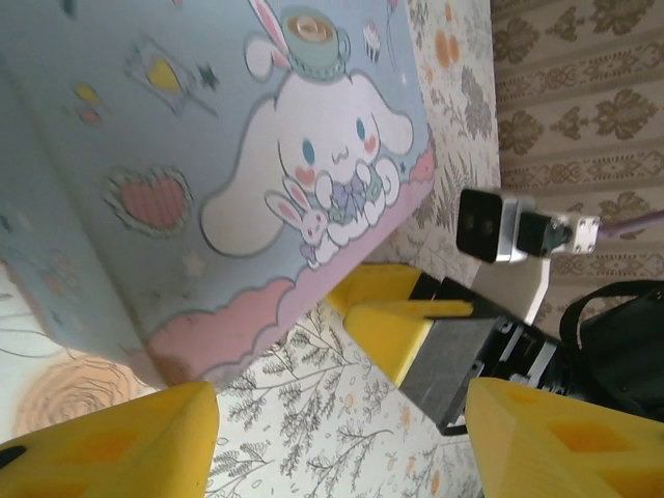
Find the difference in distance from the camera, pixel x=406, y=224 versus the tin at x=259, y=156. Roughly is fine. Say it as you would aloud.
Two hundred forty-two millimetres.
Find the difference in distance from the camera, pixel x=648, y=151 versus pixel x=353, y=134. Roughly is fine. Say it as you would aloud.
Three hundred ninety-five millimetres.
Find the difference in distance from the camera, pixel x=544, y=155 versus pixel x=137, y=351. Roughly is fine. Say it as you would aloud.
Five hundred thirty-one millimetres.
Can you tell me whether pixel x=154, y=372 or pixel x=111, y=384 is closer to the camera?
Pixel x=154, y=372.
Please give distance of the tin at x=259, y=156 from pixel x=648, y=151. Roughly is fine. Say it as you would aloud.
Six hundred thirty-two millimetres.
